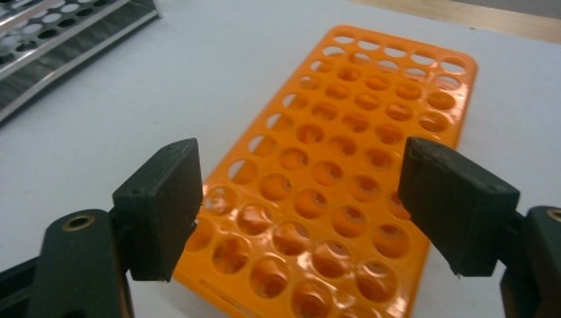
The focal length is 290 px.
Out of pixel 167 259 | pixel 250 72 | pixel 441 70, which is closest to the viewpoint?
pixel 167 259

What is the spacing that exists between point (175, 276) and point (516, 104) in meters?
0.31

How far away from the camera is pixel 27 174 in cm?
24.0

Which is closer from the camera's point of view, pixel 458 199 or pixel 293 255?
pixel 458 199

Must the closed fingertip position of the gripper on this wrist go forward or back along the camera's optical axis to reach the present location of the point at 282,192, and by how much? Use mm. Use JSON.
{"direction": "forward", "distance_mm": 52}

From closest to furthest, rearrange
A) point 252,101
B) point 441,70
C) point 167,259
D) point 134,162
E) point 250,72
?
point 167,259
point 441,70
point 134,162
point 252,101
point 250,72

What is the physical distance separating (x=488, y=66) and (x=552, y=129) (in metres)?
0.09

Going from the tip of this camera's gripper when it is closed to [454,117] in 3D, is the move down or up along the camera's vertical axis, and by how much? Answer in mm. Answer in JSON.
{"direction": "up", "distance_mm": 34}

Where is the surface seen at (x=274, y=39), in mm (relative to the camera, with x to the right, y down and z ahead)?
(-6, -141, 338)

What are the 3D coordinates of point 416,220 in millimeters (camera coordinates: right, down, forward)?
(44, 20, 92)

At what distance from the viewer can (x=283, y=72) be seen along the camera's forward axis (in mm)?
300

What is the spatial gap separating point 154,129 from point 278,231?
174 millimetres

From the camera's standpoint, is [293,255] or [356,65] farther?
[356,65]

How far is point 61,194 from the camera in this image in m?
0.23

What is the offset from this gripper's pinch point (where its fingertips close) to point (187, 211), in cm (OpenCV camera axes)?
(-3.7, 0.9, -2.5)

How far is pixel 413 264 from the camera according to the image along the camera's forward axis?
0.14 meters

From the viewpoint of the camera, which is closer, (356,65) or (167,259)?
(167,259)

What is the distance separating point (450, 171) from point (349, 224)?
80 mm

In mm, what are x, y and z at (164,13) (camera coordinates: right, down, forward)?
(-156, -196, 387)

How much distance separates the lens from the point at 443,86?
20.5 centimetres

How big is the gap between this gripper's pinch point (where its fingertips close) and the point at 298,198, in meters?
0.05

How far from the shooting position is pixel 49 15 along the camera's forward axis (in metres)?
0.30

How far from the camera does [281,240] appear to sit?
0.480ft

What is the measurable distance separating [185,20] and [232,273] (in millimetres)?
348

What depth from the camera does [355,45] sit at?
0.24 metres

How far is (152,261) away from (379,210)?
117 millimetres

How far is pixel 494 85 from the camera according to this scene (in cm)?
27.2
